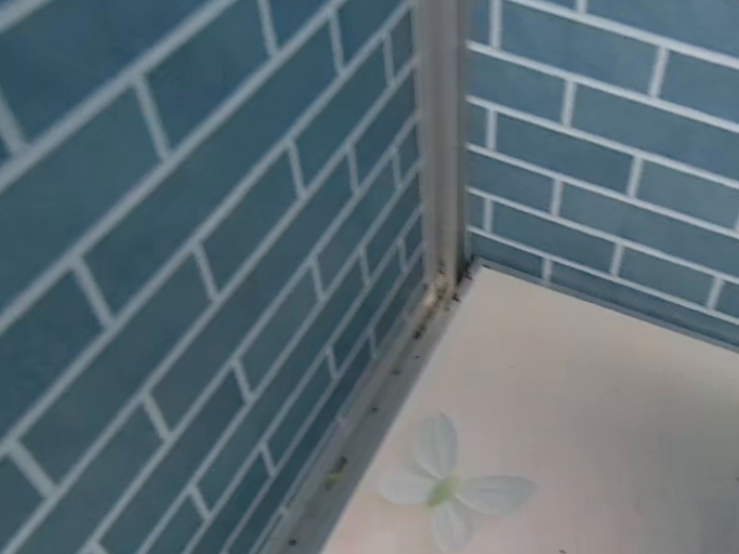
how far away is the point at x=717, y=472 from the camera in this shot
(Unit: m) 0.513 metres
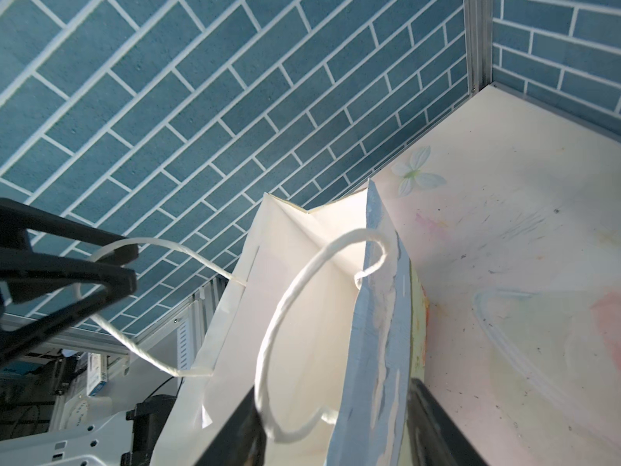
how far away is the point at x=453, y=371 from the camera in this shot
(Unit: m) 0.320 metres
